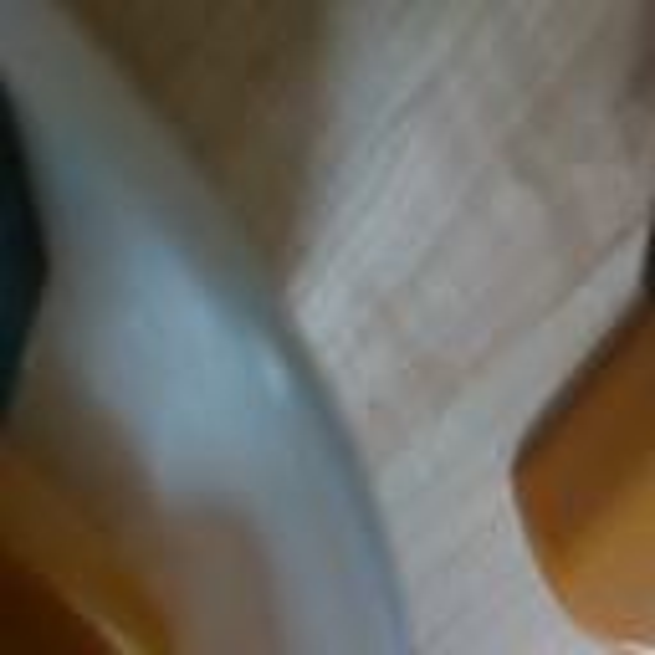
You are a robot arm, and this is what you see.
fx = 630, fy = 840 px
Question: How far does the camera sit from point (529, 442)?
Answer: About 10.5 centimetres from the camera.

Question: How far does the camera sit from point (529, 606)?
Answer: About 12.7 centimetres from the camera.

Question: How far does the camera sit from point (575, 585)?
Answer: About 9.8 centimetres from the camera.

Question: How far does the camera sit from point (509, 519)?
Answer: About 11.4 centimetres from the camera.

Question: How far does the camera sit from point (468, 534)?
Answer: About 11.5 centimetres from the camera.

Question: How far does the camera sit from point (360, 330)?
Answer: About 9.0 centimetres from the camera.

